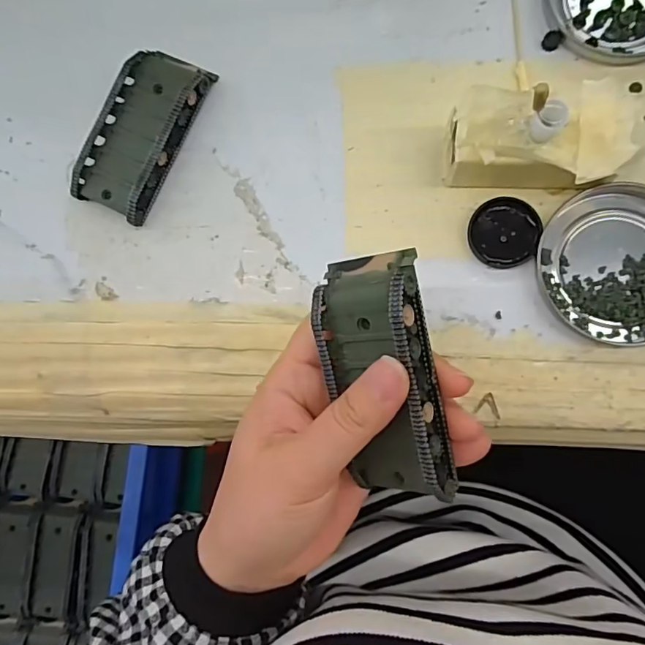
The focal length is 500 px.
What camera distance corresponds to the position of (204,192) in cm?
28.6

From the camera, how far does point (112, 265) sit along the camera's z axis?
289 mm

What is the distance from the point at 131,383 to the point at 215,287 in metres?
0.07

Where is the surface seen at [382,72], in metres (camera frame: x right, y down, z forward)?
(0.033, -0.139, 0.281)

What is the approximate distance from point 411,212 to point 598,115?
0.312 feet

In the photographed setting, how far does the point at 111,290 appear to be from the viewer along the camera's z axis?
287 mm

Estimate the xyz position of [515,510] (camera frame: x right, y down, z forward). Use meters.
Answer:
(0.145, 0.142, 0.378)

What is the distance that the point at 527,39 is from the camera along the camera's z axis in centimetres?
27.2

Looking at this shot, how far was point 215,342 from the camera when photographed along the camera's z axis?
0.27 meters

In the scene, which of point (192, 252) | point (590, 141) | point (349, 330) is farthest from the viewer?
point (192, 252)

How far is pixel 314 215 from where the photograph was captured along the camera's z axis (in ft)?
0.91

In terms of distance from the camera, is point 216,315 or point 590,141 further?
point 216,315

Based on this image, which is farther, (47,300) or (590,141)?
(47,300)

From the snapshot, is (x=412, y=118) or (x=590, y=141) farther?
(x=412, y=118)

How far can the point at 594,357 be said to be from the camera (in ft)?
0.82

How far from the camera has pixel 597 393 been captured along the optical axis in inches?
9.79

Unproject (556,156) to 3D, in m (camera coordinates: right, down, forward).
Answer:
(0.108, -0.077, 0.232)

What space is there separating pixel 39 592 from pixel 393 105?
1.571 ft

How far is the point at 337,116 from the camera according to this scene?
281 millimetres

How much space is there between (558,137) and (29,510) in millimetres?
499

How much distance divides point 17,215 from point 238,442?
0.20 meters

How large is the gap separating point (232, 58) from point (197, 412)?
203 mm

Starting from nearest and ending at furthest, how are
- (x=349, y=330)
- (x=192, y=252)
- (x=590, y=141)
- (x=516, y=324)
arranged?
(x=349, y=330), (x=590, y=141), (x=516, y=324), (x=192, y=252)
